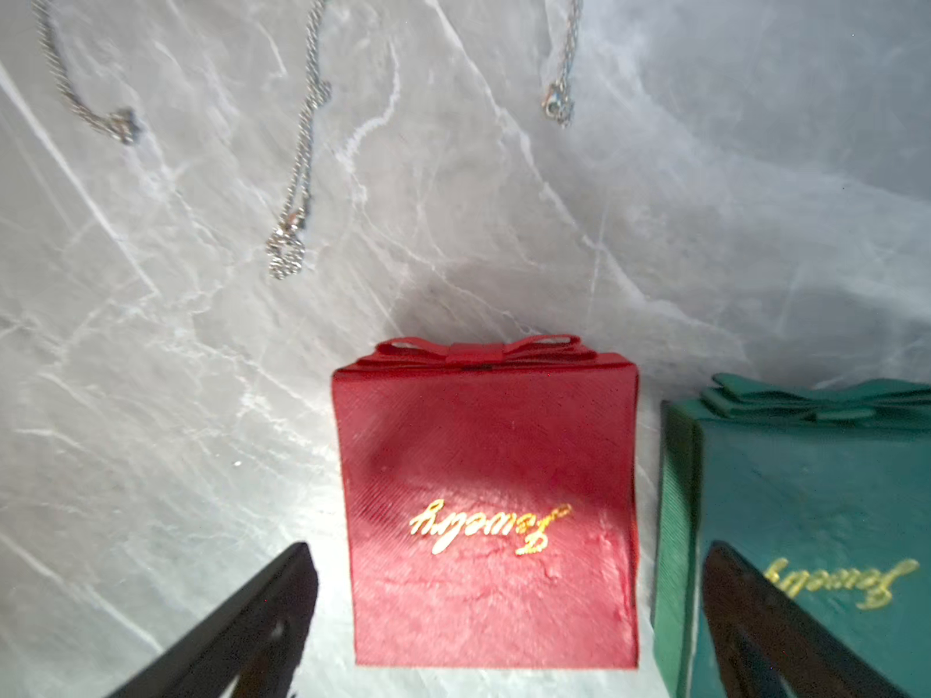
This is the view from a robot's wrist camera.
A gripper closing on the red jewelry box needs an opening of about 8.1 cm.
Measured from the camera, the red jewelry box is 10.8 cm away.
